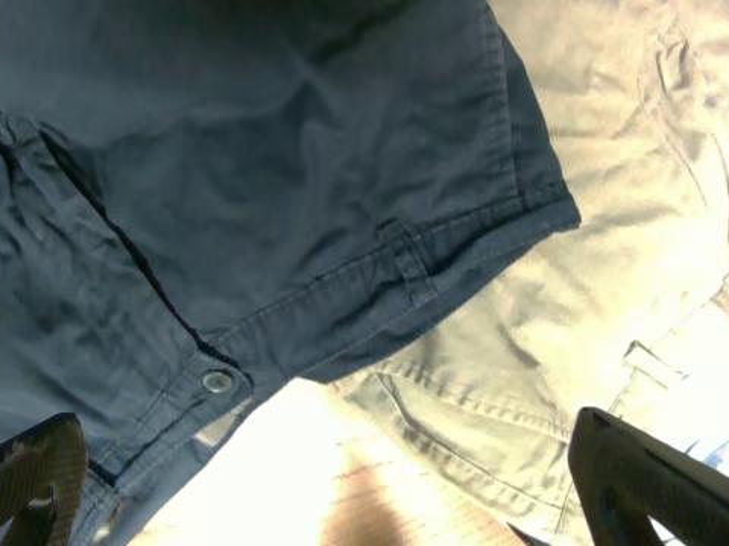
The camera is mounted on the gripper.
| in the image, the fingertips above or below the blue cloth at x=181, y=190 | Below. |
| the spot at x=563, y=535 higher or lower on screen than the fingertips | Lower. |
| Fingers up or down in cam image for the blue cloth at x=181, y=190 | Up. |
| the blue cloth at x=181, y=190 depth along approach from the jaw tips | 14.4 cm. |
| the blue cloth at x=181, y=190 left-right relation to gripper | Left. |
